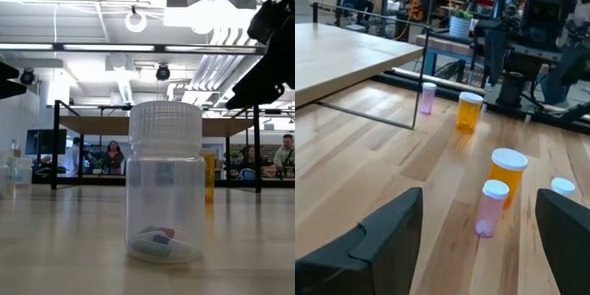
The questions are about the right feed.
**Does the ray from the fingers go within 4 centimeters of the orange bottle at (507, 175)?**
no

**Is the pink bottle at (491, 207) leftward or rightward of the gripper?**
I'd say right.

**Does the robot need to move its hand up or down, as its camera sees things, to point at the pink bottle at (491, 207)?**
The gripper should go down.

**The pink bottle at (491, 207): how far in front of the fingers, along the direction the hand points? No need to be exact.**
Around 18 centimeters forward.

